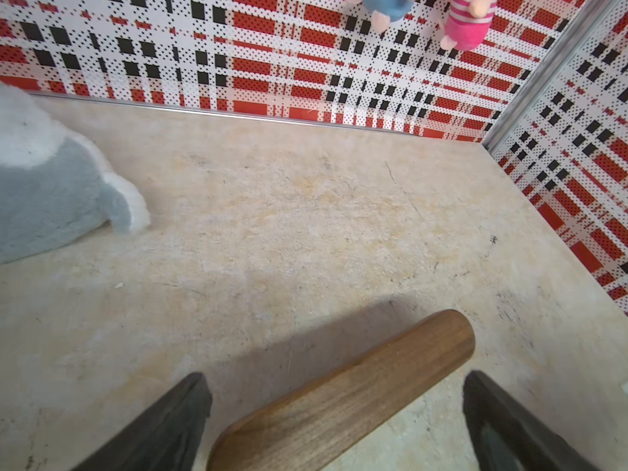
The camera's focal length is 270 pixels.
**Question:** What distance separates the spot at pixel column 114, row 101 from the camera?
**Answer:** ~46.2 centimeters

**Question:** Tell me: the spot at pixel column 369, row 74 or the spot at pixel column 407, row 307, which is nearer the camera?
**Answer:** the spot at pixel column 407, row 307

**Question:** Judging from the image, how far is the spot at pixel column 296, row 270 from the spot at pixel column 114, row 101?
**Answer:** ~40.1 centimeters

**Question:** For this image, determine the depth of the spot at pixel column 602, row 186.
**Answer:** ~54.5 centimeters

**Question:** Tell me the distance from the camera to the spot at pixel column 481, row 282.
**Answer:** ~42.4 centimeters

**Question:** What distance is the spot at pixel column 585, row 278 from the camera at?
**Answer:** ~49.1 centimeters

**Question:** The spot at pixel column 296, row 270 is how far from the camera?
**Answer:** ~35.9 centimeters

